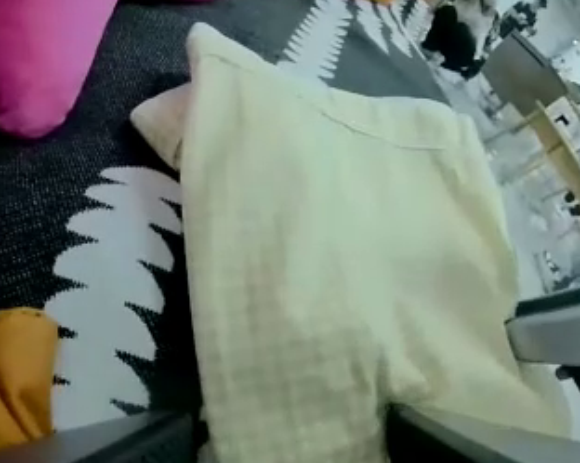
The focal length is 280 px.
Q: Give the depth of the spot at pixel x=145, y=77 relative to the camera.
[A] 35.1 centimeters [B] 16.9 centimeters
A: B
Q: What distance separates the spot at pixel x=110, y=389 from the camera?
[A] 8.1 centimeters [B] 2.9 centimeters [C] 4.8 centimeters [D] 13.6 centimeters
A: A
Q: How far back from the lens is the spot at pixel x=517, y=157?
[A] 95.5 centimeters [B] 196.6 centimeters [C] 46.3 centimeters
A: B
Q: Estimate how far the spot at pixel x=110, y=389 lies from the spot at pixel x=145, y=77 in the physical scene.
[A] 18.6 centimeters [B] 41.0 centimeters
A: A
